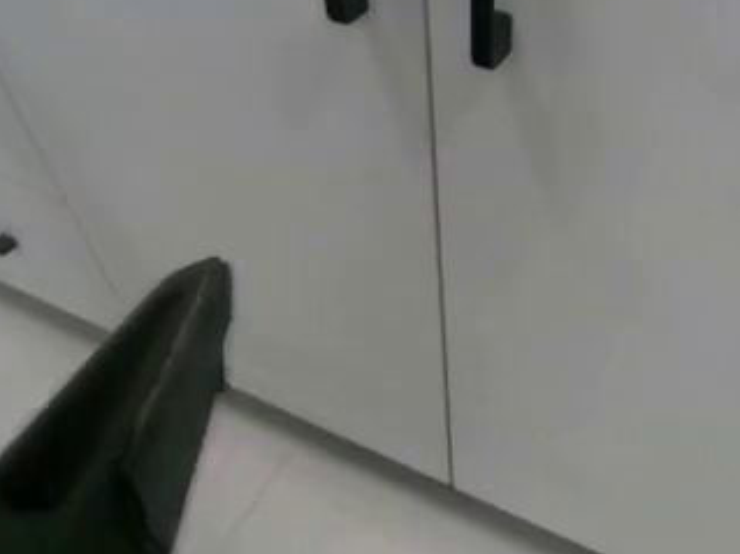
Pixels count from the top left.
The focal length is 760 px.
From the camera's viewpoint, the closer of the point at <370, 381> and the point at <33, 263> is the point at <370, 381>.
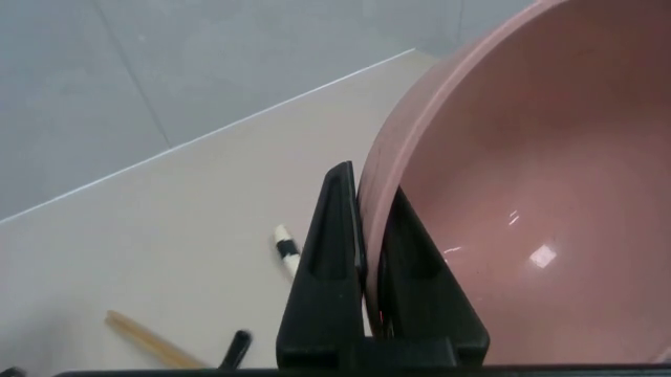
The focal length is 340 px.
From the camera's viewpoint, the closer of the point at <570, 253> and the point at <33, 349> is the point at <570, 253>.
